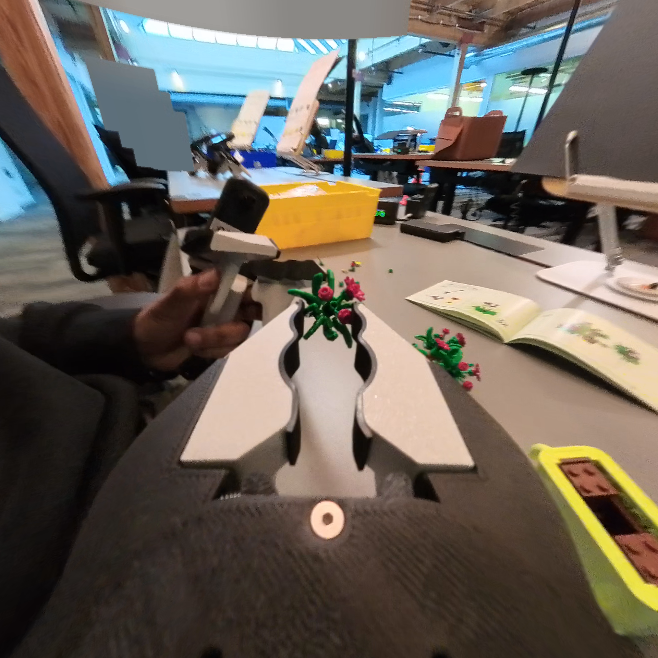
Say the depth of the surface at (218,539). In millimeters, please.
Around 47 mm
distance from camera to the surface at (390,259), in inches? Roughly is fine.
Around 21 in
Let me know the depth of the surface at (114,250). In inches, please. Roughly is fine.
Around 37 in
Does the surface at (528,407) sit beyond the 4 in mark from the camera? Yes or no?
Yes
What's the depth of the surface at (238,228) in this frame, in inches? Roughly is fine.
Around 12 in
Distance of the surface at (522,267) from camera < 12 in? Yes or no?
No
